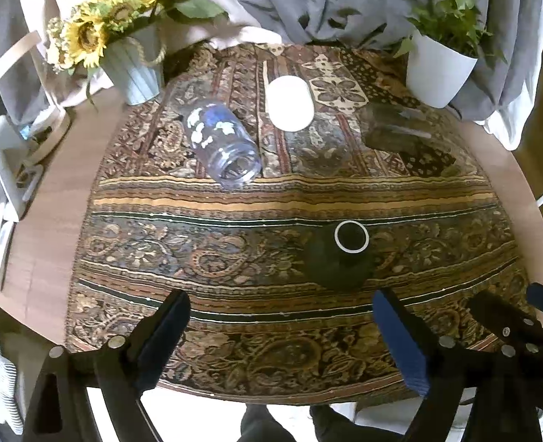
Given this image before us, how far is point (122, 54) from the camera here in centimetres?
29.9

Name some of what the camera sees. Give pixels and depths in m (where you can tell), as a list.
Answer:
- dark green cup (338, 258): 0.212 m
- white plant pot (438, 74): 0.324 m
- sunflower vase (137, 68): 0.345 m
- bluish glass (225, 144)
- clear glass (394, 128)
- white cup (289, 102): 0.304 m

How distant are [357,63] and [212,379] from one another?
64.4cm

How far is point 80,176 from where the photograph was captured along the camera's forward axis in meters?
0.334

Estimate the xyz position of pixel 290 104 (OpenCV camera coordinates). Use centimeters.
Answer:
(2.4, -15.8, 30.5)

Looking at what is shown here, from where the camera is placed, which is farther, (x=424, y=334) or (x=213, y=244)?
(x=213, y=244)

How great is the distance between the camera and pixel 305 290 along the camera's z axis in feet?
0.779

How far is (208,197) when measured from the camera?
0.972 feet

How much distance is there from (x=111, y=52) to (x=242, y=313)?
18.33 inches

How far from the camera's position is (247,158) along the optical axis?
0.859ft

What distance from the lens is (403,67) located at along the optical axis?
1.439ft

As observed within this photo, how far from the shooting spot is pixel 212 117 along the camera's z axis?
0.879 feet

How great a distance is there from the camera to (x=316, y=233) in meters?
0.268

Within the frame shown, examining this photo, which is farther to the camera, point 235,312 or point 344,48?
point 344,48

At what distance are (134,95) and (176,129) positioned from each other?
0.552 feet

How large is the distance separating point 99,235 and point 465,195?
53.6 cm

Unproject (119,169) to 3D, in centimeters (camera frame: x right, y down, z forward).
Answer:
(-24.2, -8.2, 33.0)

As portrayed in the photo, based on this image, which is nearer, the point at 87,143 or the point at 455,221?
the point at 455,221
